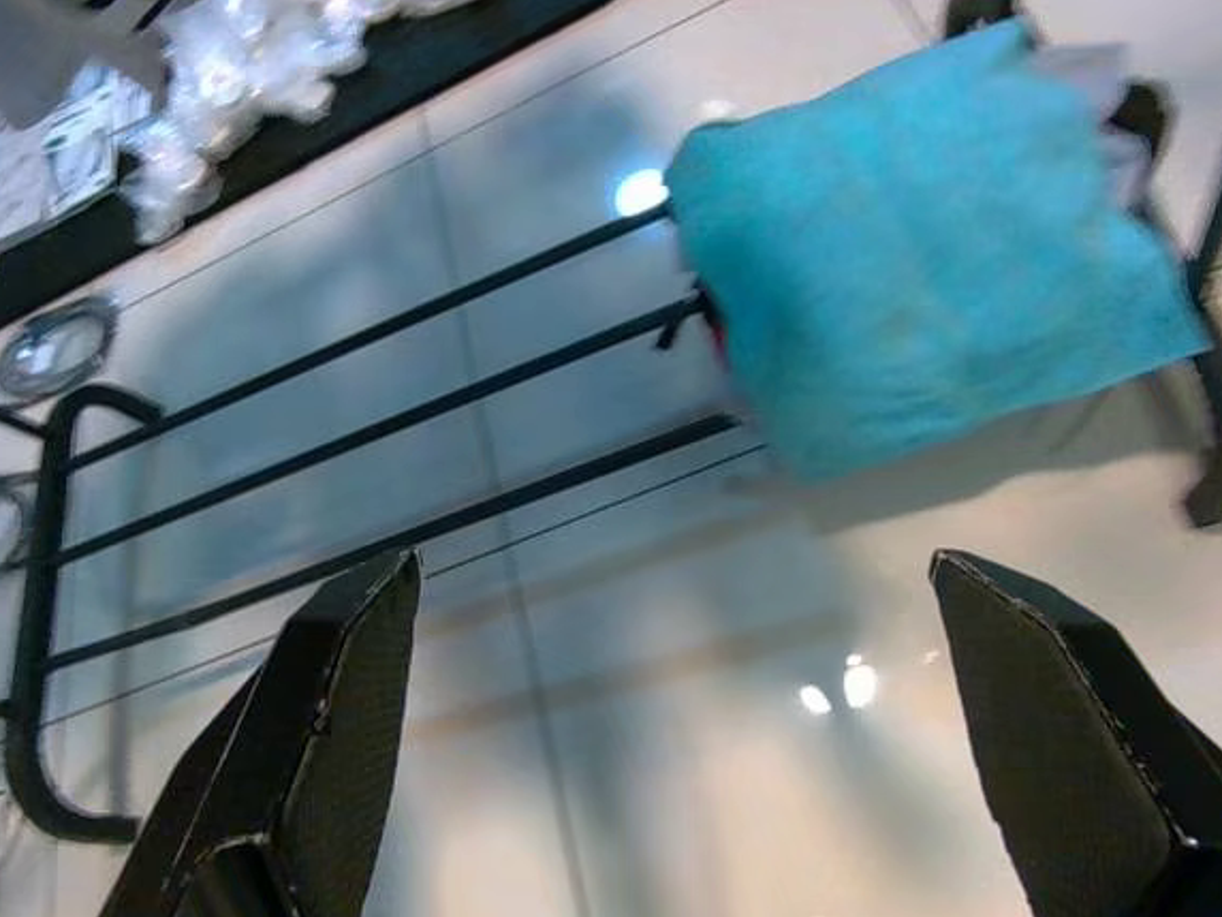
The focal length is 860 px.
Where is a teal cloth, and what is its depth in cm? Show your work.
Location: (919, 263)
Endpoints: (725, 319), (1106, 186)
Apparent span = √((1106 − 725)² + (319 − 186)²) = 404 px
Actual span ≈ 25.7 cm
Distance = focal length × actual span / apparent span = 860 × 25.7 / 404 = 54.7 cm
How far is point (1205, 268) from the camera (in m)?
0.512
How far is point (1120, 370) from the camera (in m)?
0.556
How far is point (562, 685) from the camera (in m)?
0.731
